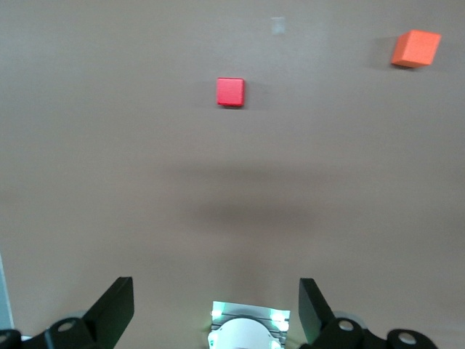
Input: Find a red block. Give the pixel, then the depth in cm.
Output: (230, 91), 53 cm
